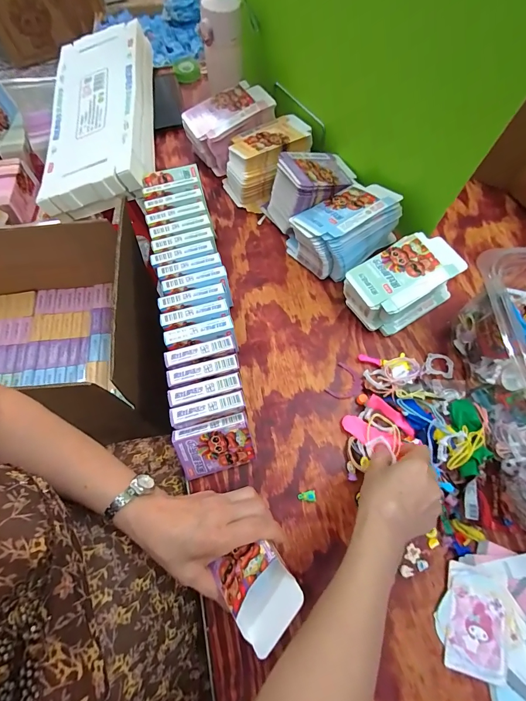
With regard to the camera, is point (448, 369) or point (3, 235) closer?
point (448, 369)

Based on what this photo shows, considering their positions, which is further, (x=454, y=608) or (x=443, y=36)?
(x=443, y=36)

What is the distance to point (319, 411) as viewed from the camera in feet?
1.602

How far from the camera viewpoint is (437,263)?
0.487 metres

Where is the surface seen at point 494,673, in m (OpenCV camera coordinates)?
(0.253, 0.352, 0.392)

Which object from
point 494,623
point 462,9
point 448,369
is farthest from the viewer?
point 462,9

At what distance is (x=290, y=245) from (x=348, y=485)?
1.235 feet

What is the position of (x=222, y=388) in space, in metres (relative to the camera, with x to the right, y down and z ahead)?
(-0.051, 0.046, 0.429)

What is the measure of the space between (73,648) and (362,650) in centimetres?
20.2

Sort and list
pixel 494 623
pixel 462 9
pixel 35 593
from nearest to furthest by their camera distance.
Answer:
1. pixel 35 593
2. pixel 494 623
3. pixel 462 9

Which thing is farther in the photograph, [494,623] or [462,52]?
[462,52]

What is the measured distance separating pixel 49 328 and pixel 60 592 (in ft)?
2.275

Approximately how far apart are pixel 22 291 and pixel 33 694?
826 mm

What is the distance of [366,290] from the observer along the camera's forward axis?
0.487m

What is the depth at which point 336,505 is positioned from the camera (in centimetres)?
44.5

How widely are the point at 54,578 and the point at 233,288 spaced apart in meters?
0.419

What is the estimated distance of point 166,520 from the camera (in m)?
0.336

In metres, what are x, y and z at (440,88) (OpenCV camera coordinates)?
(0.362, -0.537, 0.687)

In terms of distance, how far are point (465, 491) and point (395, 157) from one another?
2.436ft

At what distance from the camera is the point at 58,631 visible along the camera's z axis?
220 millimetres

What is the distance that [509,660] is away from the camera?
0.394m

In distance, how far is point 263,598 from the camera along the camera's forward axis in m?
0.327

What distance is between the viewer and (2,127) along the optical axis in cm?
76.2
